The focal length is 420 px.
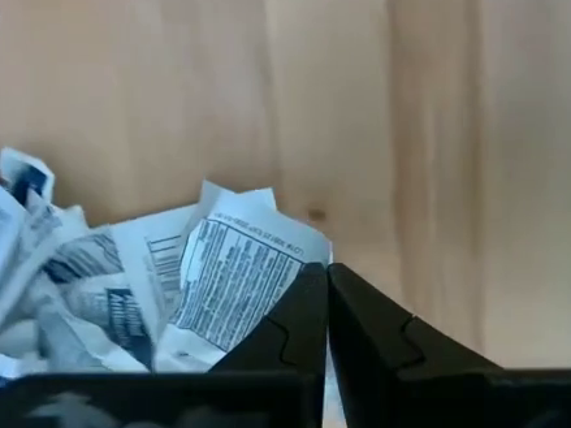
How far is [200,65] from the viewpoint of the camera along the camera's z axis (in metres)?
0.117

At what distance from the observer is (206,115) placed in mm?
121

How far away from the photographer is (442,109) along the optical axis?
116 mm

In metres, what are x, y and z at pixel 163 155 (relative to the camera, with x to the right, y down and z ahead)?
(-0.036, -0.017, 0.125)

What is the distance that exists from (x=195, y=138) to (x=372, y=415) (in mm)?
87

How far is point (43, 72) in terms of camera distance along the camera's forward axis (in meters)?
0.121

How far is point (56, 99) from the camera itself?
123mm

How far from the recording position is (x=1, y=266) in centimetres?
12.0

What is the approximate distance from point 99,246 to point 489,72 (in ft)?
0.403

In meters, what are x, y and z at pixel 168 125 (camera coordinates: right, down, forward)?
(-0.034, -0.026, 0.123)

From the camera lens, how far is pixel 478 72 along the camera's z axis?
0.367 ft

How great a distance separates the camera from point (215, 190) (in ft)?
0.409

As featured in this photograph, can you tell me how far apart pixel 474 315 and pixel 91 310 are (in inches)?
4.73

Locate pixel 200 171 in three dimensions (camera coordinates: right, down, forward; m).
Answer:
(-0.025, -0.013, 0.126)

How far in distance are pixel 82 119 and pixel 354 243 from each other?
3.48 inches

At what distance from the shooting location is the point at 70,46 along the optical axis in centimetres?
11.8

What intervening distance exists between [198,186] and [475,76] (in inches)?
3.31

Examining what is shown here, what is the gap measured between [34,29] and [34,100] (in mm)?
20
